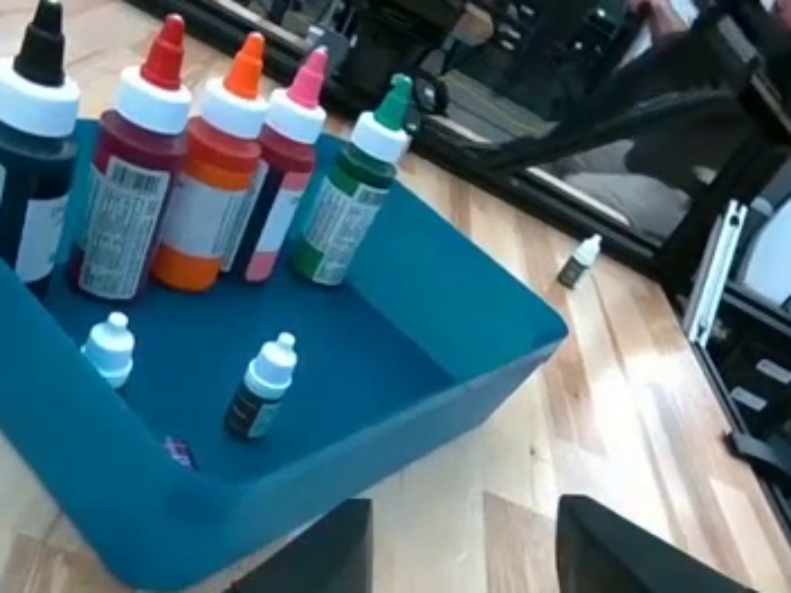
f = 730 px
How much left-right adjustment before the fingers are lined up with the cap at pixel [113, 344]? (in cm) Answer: 11.1 centimeters to the left
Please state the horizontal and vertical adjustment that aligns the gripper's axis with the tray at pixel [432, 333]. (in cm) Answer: 0.5 centimeters to the right and 5.1 centimeters down
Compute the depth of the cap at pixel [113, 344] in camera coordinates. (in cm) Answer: 24.9 centimeters
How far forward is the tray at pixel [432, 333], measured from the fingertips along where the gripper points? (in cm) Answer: 32.2 centimeters
